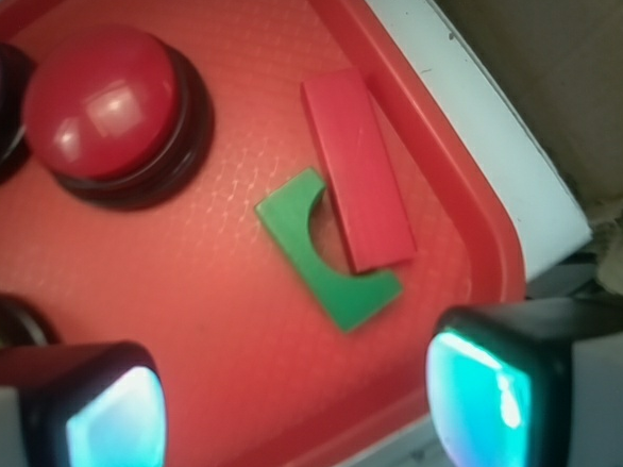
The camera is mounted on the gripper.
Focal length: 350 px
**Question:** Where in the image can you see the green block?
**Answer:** (305, 259)

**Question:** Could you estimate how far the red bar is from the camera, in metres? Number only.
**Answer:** 0.155

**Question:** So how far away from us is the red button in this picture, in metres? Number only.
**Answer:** 0.135

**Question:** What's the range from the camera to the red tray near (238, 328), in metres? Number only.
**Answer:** 0.161

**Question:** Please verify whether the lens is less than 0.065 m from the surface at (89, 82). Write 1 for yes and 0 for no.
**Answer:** 0

